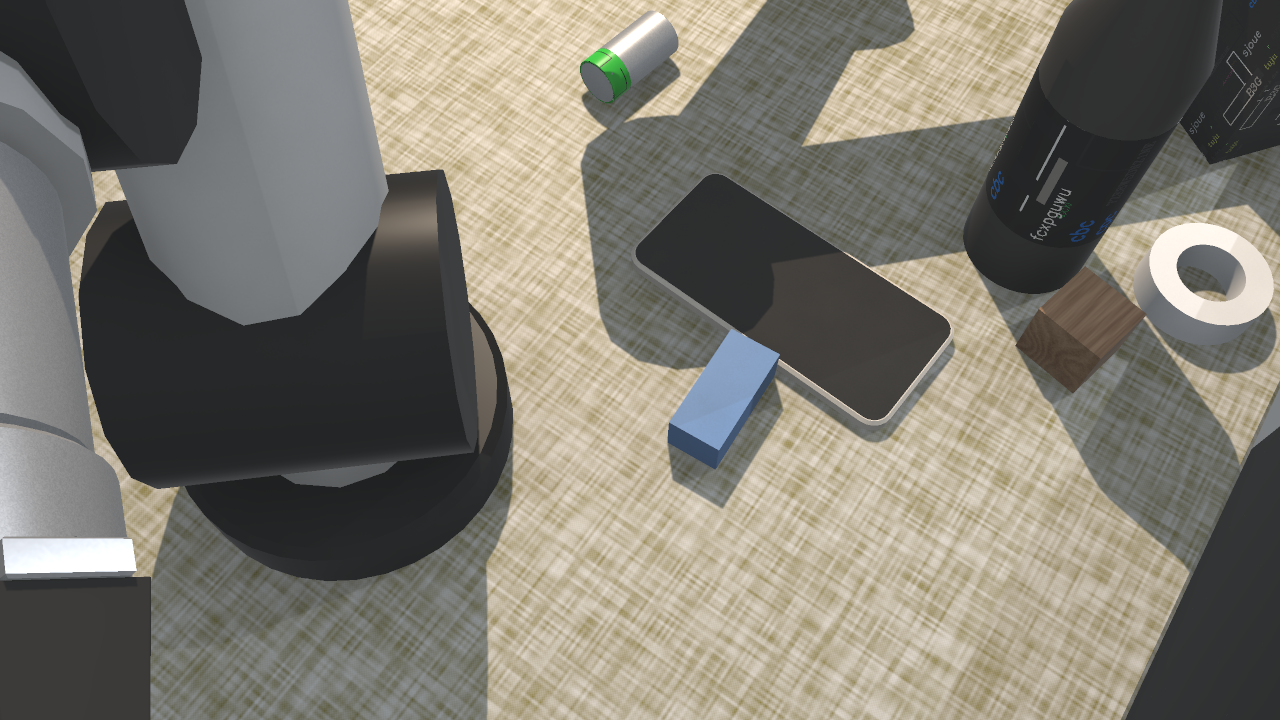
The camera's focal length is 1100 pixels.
Query: Quick one: depth of point (22, 586)?
A: 4.7cm
B: 8.3cm
C: 14.8cm
Result: C
Query: From where the camera stands, is the block at (1079, 329) or the battery at (629, 56) closer?
A: the block
B: the battery
Result: A
Query: The phone at (794, 298) is how far from the camera?
A: 224.3cm
B: 108.3cm
C: 52.3cm
D: 25.3cm
Result: C
Query: Estimate the distance between the camera and point (1130, 330).
A: 129.7cm
B: 211.1cm
C: 79.6cm
D: 48.9cm
Result: D
Query: Estimate depth: point (128, 258).
A: 36.6cm
B: 17.1cm
Result: A
Query: Does the camera see point (11, 153) at a greater distance than point (218, 518)?
A: No
B: Yes
Result: A
